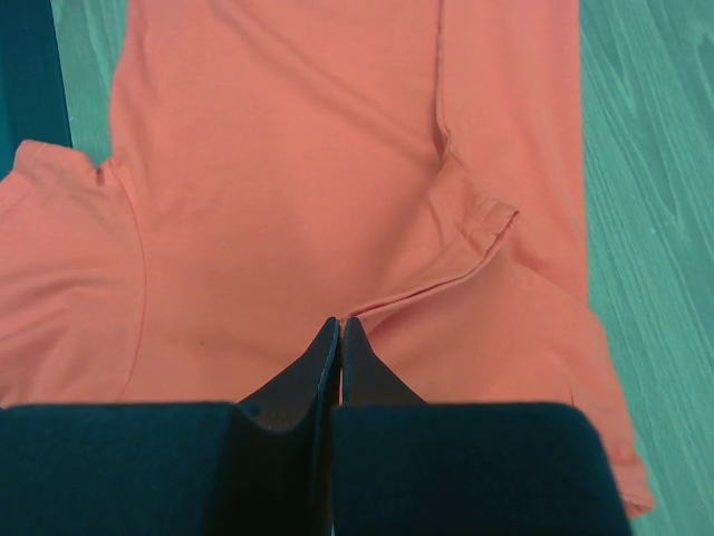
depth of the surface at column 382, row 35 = 317 mm.
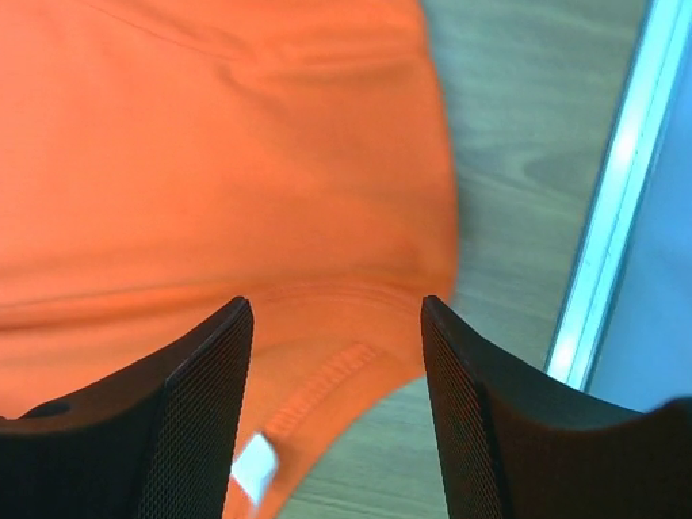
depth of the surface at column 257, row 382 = 248 mm.
